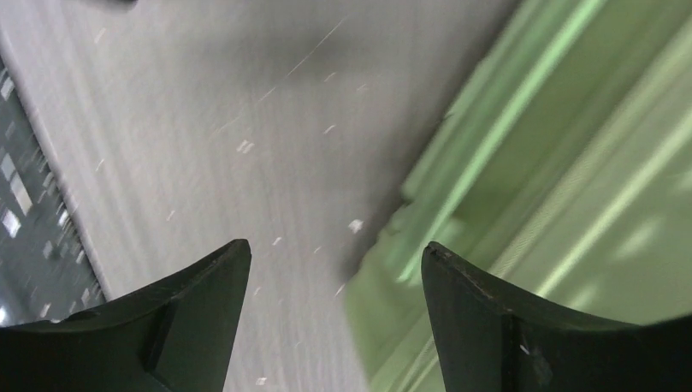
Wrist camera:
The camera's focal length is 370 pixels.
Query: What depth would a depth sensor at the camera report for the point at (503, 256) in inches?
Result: About 6.6 inches
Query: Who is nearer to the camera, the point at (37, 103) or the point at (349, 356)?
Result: The point at (37, 103)
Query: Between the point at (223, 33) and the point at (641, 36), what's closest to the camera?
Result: The point at (641, 36)
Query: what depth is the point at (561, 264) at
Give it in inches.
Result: About 5.8 inches
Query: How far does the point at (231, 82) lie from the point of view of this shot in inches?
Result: About 8.9 inches
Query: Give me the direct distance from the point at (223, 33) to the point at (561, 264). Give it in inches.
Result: About 8.2 inches
